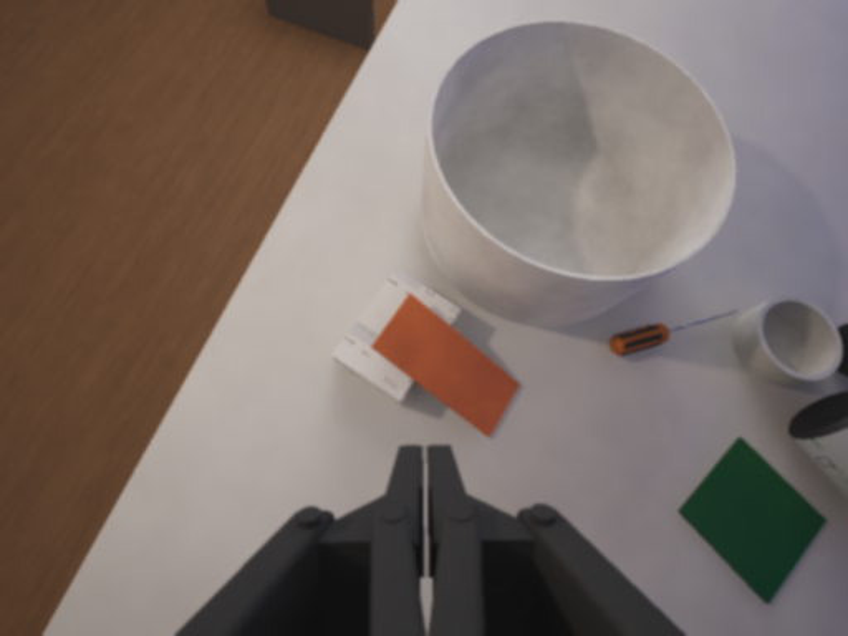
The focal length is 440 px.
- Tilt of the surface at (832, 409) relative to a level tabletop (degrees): 90
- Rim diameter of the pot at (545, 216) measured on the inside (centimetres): 23.1
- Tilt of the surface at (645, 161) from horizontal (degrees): 88
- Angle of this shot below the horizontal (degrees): 71
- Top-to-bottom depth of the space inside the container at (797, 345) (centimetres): 3.1
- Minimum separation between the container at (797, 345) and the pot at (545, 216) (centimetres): 9.9
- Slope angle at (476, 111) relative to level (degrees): 88
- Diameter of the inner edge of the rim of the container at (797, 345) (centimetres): 6.8
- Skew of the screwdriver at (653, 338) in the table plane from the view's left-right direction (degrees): 16
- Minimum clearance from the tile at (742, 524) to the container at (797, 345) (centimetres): 6.1
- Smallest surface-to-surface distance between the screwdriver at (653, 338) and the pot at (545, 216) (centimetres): 2.3
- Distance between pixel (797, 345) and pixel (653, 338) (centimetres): 15.5
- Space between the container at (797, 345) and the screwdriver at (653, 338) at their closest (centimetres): 0.7
